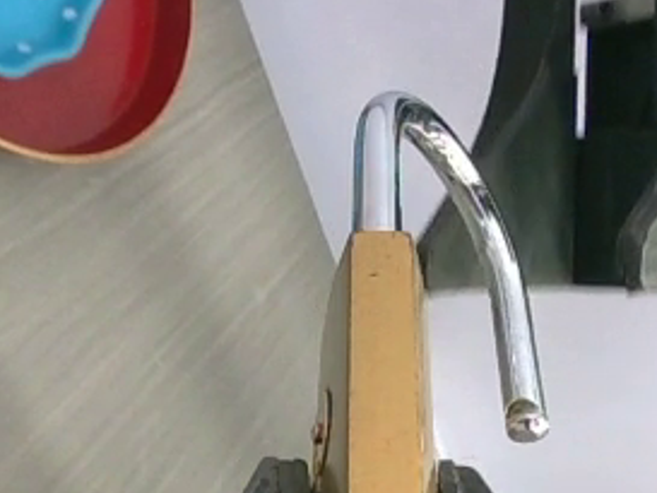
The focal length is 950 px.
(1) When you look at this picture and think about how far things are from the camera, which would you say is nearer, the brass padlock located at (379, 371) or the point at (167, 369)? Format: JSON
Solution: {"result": "brass padlock located at (379, 371)"}
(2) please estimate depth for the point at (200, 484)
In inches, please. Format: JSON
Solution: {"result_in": 23.8}
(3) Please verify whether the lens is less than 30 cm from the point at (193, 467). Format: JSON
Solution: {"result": false}
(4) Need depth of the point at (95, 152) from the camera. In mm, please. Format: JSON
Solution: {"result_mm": 542}
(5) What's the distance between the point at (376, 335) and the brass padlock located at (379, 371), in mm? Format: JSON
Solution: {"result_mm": 6}
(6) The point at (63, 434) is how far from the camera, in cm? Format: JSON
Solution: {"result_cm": 51.1}
